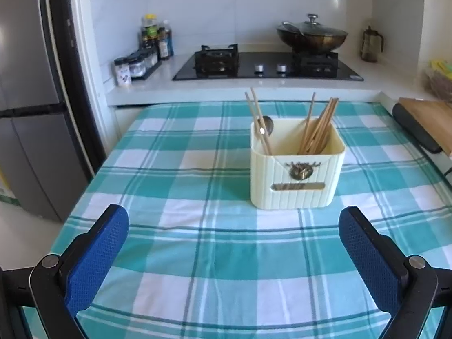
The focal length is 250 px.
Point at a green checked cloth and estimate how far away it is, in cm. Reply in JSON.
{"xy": [210, 275], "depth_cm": 33.7}
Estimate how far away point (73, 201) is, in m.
1.095
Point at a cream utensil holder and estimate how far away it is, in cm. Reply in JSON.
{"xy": [285, 181], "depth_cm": 41.0}
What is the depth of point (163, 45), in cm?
119.6
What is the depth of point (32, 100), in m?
0.817
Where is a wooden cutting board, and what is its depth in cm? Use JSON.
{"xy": [434, 120], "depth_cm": 54.9}
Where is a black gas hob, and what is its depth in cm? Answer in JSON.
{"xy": [210, 63], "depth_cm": 101.9}
